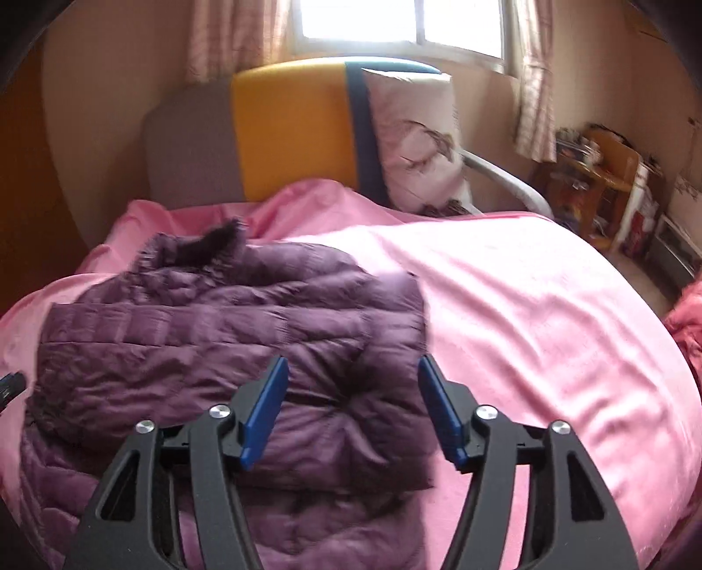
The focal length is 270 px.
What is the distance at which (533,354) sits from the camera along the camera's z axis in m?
0.203

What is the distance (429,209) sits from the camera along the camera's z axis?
82.1 cm

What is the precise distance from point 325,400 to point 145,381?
13.2 centimetres

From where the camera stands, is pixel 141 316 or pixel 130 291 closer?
pixel 141 316

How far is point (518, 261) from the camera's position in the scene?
0.302 metres

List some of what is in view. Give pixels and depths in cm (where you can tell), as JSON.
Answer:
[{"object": "bright window", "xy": [395, 22]}, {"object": "white patterned pillow", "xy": [417, 140], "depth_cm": 70.7}]

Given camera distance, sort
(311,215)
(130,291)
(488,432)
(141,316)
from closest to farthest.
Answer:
(488,432) < (141,316) < (130,291) < (311,215)

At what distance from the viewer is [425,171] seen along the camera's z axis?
751mm

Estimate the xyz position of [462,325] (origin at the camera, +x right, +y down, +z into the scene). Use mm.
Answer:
(104, 28, 232)

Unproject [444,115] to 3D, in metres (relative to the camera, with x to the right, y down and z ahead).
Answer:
(0.297, -0.565, 0.675)

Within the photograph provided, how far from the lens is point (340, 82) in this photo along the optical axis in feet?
2.172

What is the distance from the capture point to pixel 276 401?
0.320 feet

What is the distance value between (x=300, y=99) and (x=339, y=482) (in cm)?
91.0

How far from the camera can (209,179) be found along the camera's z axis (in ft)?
2.376

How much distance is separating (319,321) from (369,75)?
0.835 metres

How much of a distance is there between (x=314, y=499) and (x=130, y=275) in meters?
0.319

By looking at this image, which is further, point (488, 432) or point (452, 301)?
point (452, 301)

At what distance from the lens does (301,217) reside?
72.2 centimetres
